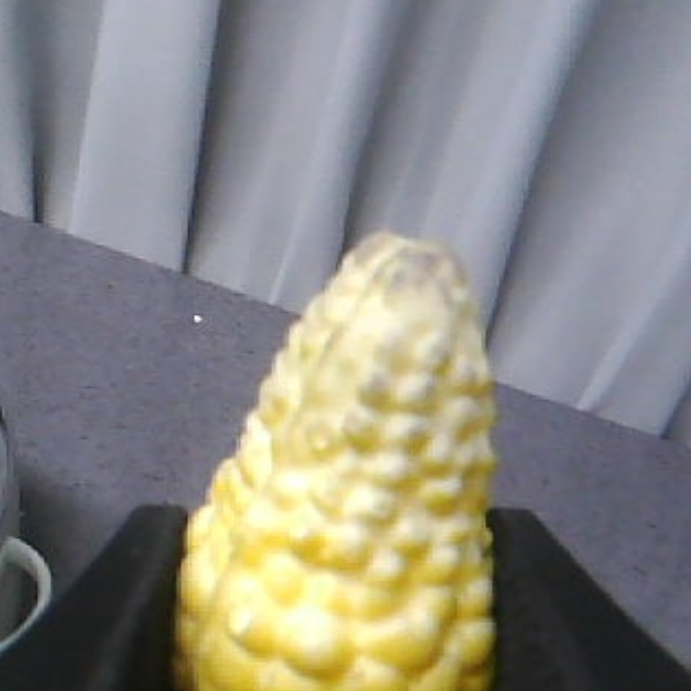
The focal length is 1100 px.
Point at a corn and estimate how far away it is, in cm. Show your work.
Pixel: (334, 628)
Edge pixels: (186, 555), (488, 562)
Size in the image = √((488 − 186)² + (562 − 555)²) = 302 px
Physical size ≈ 2.9 cm
Depth = focal length × physical size ÷ size in the image = 1100 × 2.9 ÷ 302 = 10.6 cm
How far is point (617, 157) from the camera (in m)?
0.743
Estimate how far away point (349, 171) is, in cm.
77.1
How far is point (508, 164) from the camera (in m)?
0.733
